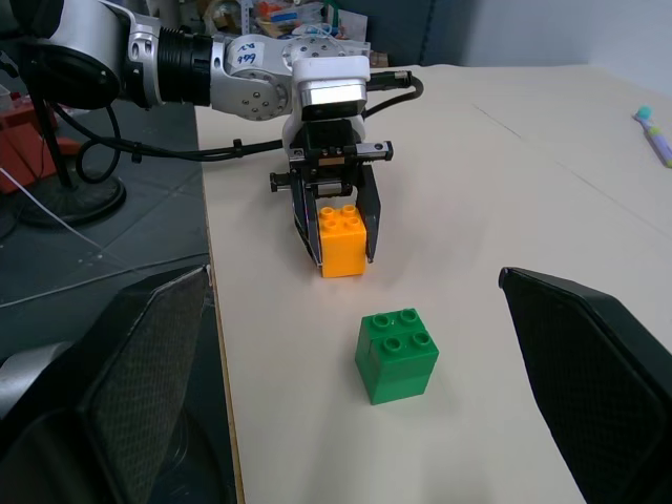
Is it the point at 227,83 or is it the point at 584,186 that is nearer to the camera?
the point at 227,83

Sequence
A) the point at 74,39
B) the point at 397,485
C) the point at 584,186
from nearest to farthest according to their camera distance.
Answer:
1. the point at 397,485
2. the point at 74,39
3. the point at 584,186

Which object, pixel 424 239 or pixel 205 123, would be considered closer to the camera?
pixel 424 239

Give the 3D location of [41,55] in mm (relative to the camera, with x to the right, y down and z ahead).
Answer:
(-185, -124, 261)

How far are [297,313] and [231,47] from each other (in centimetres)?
21.1

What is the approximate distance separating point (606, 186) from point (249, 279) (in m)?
0.385

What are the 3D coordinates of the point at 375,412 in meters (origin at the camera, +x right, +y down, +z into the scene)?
(0.022, 0.084, 0.214)

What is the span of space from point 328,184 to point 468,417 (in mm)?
178

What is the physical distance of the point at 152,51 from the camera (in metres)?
0.302

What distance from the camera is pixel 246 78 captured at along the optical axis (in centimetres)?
31.7

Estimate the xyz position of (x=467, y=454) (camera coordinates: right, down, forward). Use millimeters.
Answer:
(65, 99, 199)

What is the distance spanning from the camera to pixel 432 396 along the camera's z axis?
0.223 m

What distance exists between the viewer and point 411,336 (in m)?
0.208

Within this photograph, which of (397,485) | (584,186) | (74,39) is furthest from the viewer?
(584,186)

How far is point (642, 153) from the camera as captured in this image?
20.18 inches

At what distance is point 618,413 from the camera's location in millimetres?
62

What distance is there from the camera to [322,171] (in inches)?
11.60

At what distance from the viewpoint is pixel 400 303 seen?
0.276 meters

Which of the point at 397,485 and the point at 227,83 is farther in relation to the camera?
the point at 227,83

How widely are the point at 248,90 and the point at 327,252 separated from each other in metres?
0.147

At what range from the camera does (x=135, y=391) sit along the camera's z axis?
0.063 metres

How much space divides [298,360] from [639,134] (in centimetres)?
58.4
